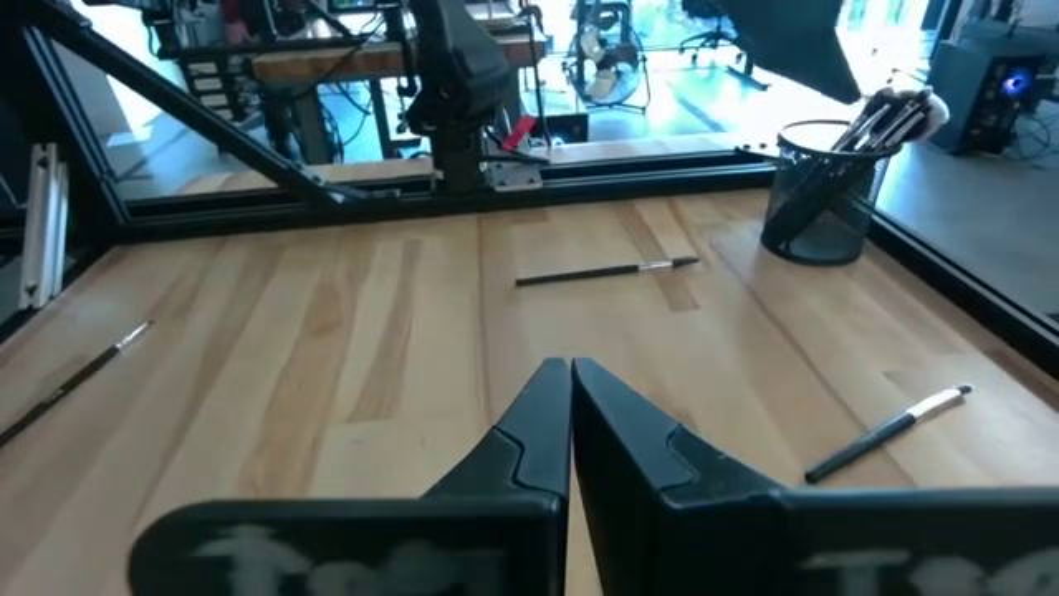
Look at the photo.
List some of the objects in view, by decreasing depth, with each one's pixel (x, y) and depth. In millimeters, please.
metal fan: [604, 63]; 3482 mm
black computer tower: [985, 86]; 2587 mm
wooden workbench: [373, 60]; 1468 mm
black mesh pen holder: [821, 206]; 441 mm
wooden workbench: [363, 360]; 383 mm
black paintbrush: [879, 436]; 300 mm

